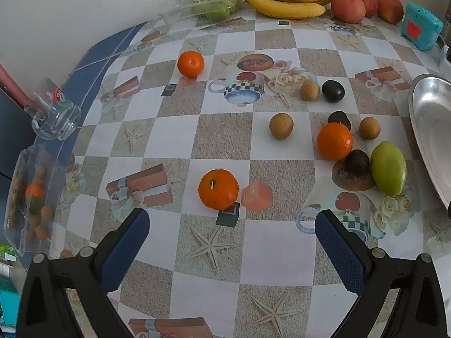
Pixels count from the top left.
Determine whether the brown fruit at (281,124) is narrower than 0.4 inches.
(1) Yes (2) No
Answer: 2
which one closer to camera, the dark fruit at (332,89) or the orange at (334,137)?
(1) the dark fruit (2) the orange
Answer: 2
